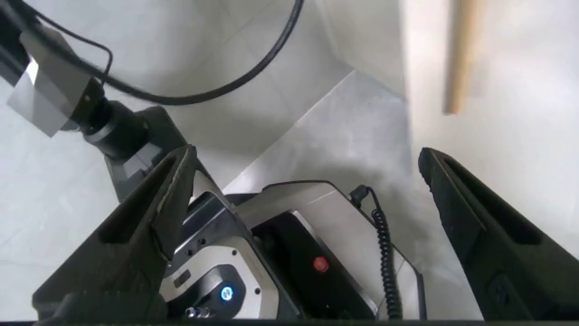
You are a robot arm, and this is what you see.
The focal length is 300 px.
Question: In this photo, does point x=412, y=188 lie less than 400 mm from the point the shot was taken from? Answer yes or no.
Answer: No.

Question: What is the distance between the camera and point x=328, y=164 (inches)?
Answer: ~34.0 in.

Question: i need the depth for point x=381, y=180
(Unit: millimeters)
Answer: ~769 mm.

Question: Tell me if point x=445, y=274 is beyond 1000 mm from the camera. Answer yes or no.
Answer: No.

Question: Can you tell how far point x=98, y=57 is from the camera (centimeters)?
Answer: ~56.1 cm.

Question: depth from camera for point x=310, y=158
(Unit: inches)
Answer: ~35.3 in.

